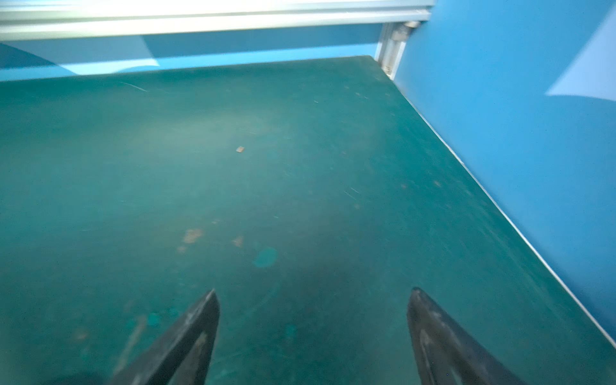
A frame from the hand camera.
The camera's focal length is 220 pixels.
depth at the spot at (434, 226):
21.3 centimeters.
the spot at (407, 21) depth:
32.8 centimeters.
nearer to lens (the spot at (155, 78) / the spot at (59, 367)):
The spot at (59, 367).
